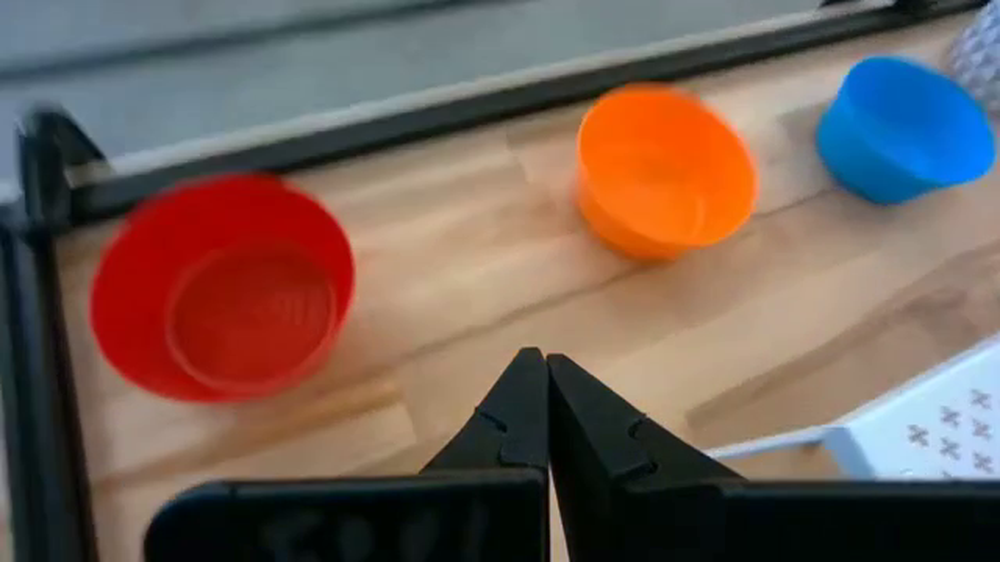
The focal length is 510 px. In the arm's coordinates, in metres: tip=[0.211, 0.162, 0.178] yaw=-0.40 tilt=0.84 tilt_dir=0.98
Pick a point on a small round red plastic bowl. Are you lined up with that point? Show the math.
Small round red plastic bowl: pixel (219, 288)
Going straight down, the gripper lands at: (456, 471)
Offset right in the image ≈ -0.136 m
Offset up in the image ≈ 0.093 m
Image right, in the arm's axes = (cos(yaw), sin(yaw)) = (cos(-0.40), sin(-0.40)) = (0.921, -0.389)
Image up, in the arm's axes = (-sin(yaw), cos(yaw)) = (0.389, 0.921)
Move = offset right · image right + offset up · image up = -0.136 · (0.921, -0.389) + 0.093 · (0.389, 0.921) = (-0.089, 0.139) m
New position = tip + move = (0.211, 0.162) + (-0.089, 0.139) = (0.122, 0.301) m
Length of the move = √((-0.089)² + 0.139²) = 0.165 m
Lined up (within 0.02 m)? 0.165 ≥ 0.02, so no
